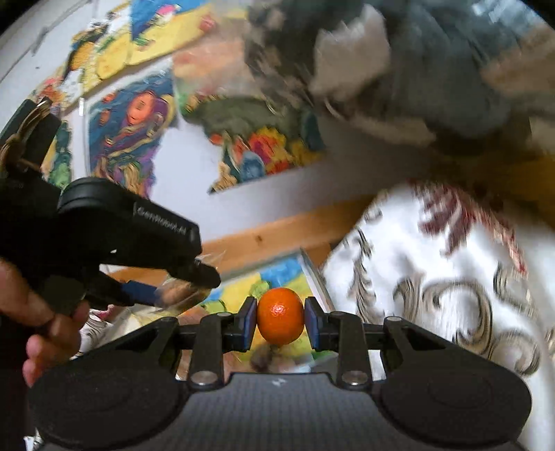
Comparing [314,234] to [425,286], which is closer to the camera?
[425,286]

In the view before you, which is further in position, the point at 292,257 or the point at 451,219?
the point at 292,257

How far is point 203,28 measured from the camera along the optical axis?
16.80 inches

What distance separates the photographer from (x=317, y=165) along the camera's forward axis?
0.470 metres

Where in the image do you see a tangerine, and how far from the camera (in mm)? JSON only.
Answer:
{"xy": [280, 316], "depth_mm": 116}

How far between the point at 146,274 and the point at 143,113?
0.351 metres

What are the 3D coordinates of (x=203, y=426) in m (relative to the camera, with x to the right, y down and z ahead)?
(-0.015, 0.037, 0.039)

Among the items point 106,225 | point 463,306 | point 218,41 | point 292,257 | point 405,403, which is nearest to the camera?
point 405,403

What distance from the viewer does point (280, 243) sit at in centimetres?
41.2

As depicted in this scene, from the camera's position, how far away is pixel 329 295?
28.5 cm

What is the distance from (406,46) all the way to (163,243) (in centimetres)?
24.8

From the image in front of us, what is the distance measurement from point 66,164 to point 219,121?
42.9 centimetres

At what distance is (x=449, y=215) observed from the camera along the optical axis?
0.633 feet

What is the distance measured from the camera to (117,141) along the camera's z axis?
465mm

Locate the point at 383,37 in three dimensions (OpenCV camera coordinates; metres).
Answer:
(0.093, -0.183, 0.163)

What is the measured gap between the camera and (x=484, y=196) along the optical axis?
0.744 feet

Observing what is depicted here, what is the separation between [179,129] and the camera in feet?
1.527

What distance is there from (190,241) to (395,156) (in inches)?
18.20
